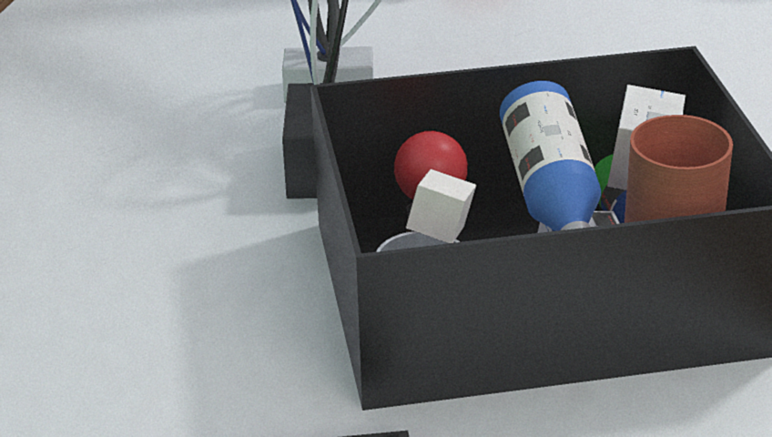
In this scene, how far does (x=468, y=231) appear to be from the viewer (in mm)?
1604

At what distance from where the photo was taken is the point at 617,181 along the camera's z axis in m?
1.53

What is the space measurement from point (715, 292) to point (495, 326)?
201 millimetres

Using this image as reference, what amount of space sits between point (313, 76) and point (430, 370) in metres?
0.41

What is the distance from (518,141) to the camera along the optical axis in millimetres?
1444

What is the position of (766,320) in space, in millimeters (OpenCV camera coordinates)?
(349, 94, 1403)

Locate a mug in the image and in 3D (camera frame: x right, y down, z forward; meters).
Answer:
(676, 184), at (0.256, -0.030, 1.347)

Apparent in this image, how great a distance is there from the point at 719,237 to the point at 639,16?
0.72m

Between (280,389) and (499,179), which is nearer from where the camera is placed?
(280,389)

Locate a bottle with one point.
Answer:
(550, 156)

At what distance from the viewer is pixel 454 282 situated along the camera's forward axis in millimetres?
1317

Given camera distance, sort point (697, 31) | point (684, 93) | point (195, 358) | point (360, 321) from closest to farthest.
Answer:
point (360, 321) < point (195, 358) < point (684, 93) < point (697, 31)

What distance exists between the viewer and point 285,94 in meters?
1.83

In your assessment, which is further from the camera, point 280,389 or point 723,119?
point 723,119

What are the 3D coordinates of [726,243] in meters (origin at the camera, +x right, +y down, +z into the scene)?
(0.299, 0.022, 1.344)

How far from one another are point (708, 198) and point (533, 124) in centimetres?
18.2

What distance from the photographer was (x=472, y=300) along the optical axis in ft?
4.37

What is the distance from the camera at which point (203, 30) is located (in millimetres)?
2001

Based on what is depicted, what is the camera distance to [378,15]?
6.648ft
